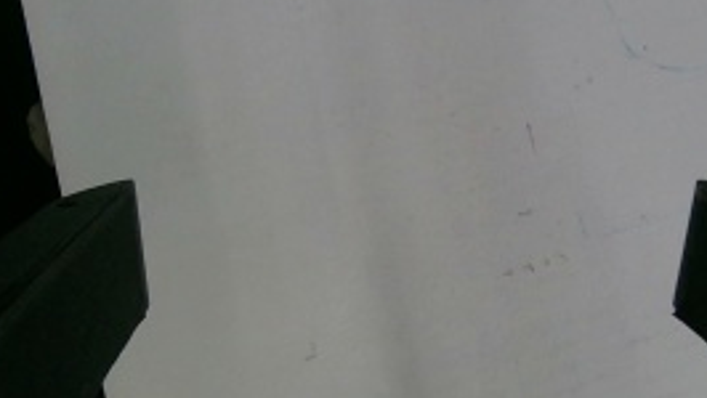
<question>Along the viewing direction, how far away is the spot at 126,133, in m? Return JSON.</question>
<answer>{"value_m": 0.293}</answer>
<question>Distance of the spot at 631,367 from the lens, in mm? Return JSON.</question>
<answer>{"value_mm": 296}</answer>
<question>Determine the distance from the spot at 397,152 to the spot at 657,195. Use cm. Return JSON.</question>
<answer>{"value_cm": 13.9}</answer>
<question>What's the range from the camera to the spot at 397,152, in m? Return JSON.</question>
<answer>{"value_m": 0.297}</answer>
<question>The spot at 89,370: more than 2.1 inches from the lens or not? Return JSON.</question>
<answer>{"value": true}</answer>
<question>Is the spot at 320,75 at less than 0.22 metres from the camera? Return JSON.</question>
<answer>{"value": false}</answer>
